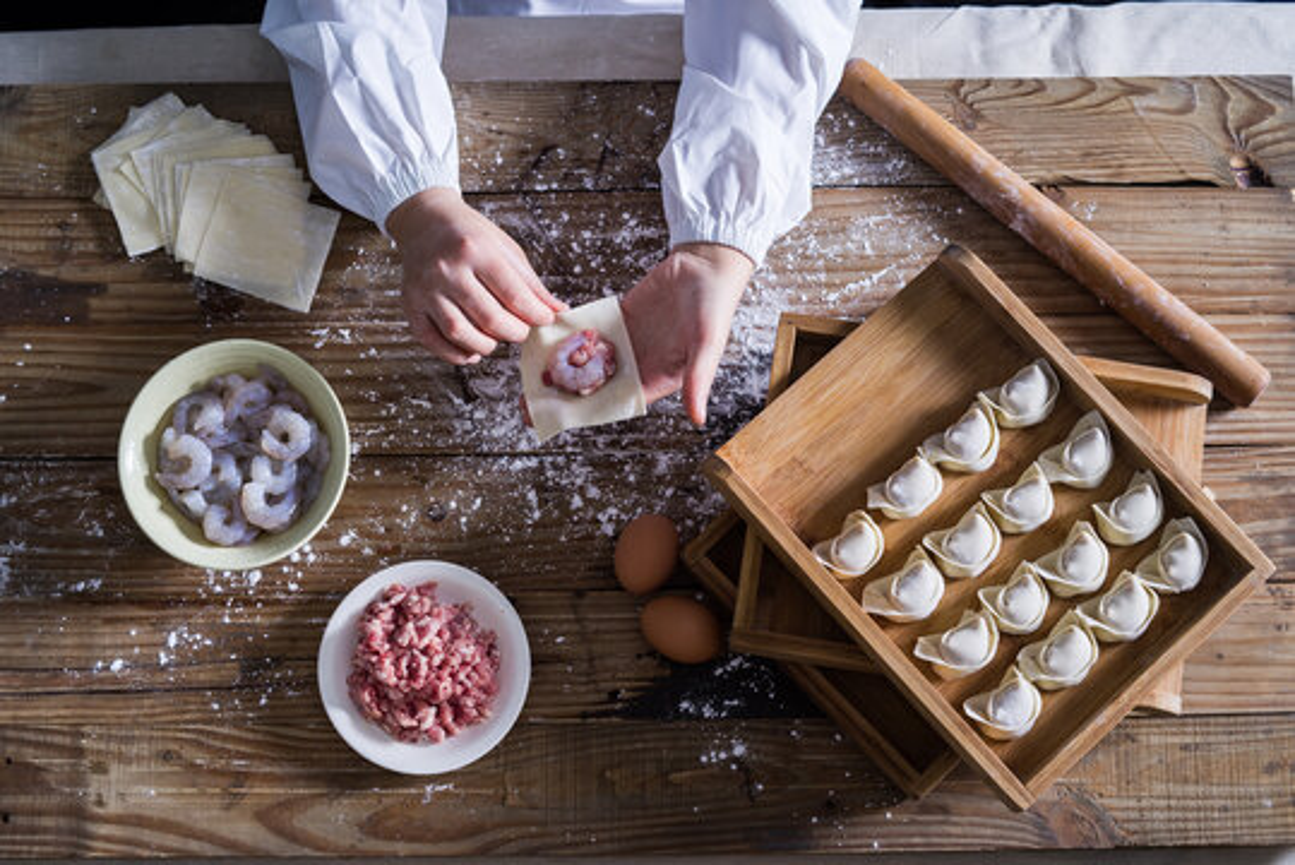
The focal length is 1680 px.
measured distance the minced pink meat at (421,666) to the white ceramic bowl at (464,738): 6.2 cm
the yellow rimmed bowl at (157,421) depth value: 115.7 cm
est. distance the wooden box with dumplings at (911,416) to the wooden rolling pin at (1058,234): 20.0 cm
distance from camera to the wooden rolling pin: 120.6 cm
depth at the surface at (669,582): 119.8 cm
